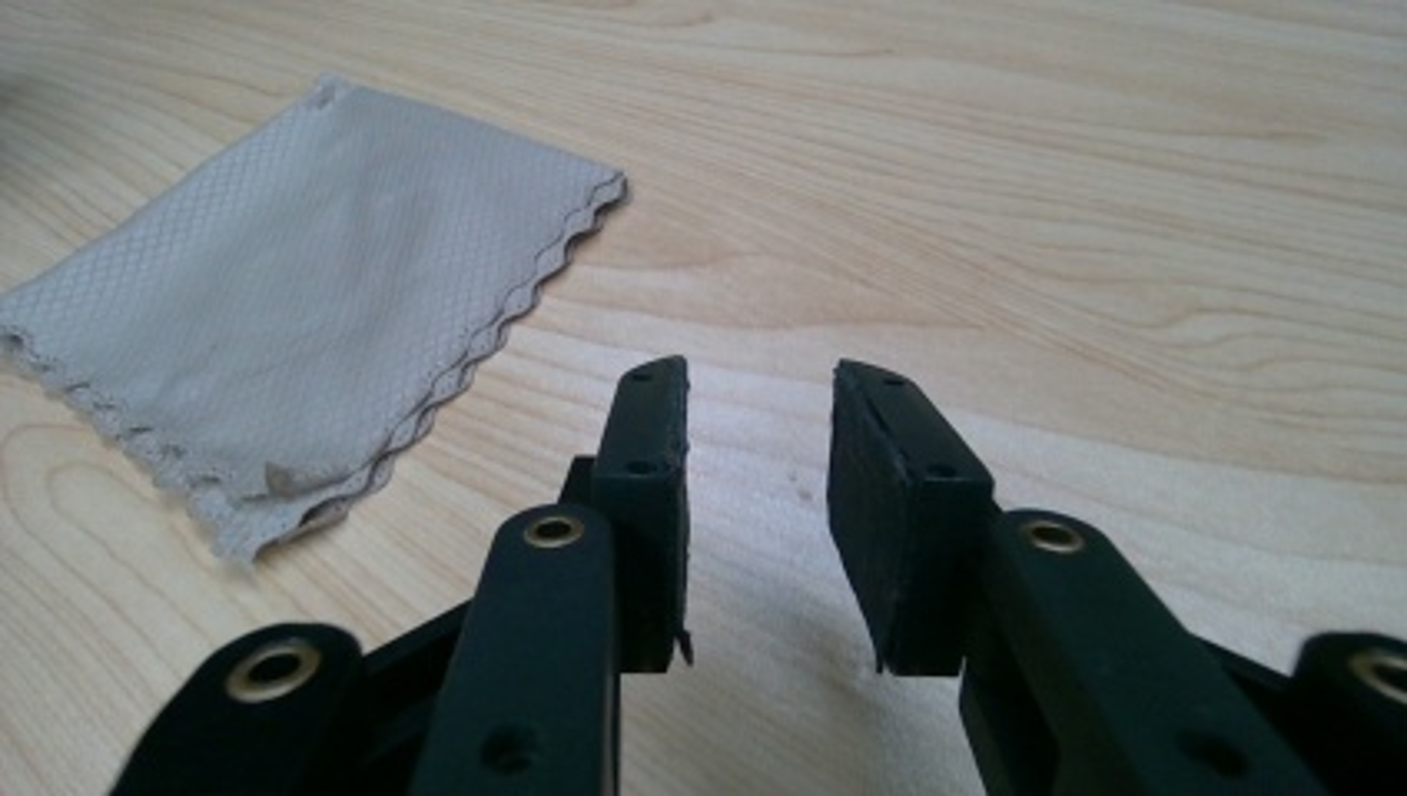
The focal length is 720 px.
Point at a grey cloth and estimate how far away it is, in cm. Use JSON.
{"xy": [260, 330], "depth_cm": 18.2}
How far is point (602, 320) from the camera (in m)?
0.171
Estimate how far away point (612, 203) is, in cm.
19.6
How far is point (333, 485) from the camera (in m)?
0.149
